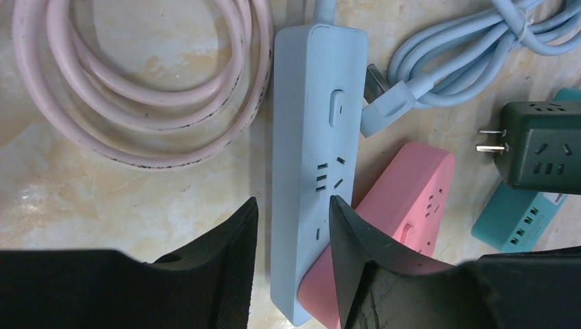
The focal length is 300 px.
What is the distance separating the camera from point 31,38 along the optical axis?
10.7cm

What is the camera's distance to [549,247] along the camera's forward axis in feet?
1.18

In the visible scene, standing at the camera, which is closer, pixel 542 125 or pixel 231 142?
pixel 231 142

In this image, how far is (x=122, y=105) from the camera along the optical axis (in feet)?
0.46

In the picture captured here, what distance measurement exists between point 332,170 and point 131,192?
0.11 metres

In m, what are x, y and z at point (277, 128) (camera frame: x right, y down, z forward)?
(-0.009, -0.019, 0.154)

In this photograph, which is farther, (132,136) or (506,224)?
(506,224)

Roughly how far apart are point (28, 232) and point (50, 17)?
0.10 m

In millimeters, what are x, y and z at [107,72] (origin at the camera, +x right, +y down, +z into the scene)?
(-82, -40, 128)

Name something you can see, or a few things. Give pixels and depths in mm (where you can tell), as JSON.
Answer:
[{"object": "light blue power strip", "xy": [316, 137], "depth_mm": 146}, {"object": "teal strip", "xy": [517, 219], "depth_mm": 257}, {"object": "pink cable coil", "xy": [140, 122]}, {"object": "dark green cube adapter", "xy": [541, 144], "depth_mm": 198}]

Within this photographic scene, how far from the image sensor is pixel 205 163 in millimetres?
165

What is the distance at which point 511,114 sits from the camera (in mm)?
219

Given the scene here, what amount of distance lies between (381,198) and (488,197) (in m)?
0.16

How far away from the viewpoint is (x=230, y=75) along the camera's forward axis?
0.14m

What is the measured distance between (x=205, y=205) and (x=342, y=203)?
85 mm

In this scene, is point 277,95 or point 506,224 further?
point 506,224

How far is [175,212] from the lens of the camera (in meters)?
0.17

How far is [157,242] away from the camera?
17.0cm
